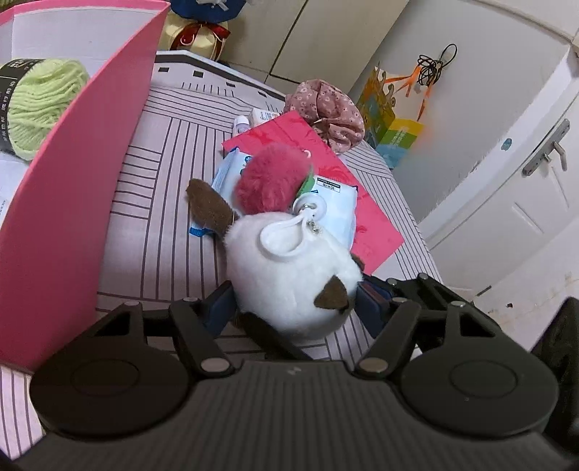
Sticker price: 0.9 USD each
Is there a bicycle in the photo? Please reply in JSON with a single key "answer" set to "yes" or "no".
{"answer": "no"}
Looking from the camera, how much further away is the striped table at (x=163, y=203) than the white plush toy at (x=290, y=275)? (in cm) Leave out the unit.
6.1
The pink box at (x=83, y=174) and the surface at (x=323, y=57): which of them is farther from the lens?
surface at (x=323, y=57)
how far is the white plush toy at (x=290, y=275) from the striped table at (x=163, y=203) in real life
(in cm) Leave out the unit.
12.3
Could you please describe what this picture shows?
A black gripper is closing around a round white plush toy with dark brown patches on a striped surface, with a pink box on the left and a red sheet and other small items behind the toy.
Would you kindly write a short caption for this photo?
A black gripper reaches for a white plush toy on a striped surface.
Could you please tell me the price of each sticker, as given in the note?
Each sticker costs 0.9 USD.
